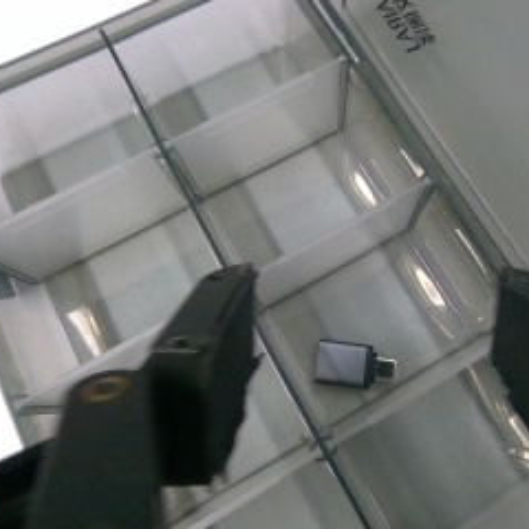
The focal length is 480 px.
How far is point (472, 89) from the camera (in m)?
0.188
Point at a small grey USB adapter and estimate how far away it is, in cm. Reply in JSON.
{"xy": [349, 364], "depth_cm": 15.8}
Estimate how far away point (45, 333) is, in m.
0.167
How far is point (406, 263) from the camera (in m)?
0.174
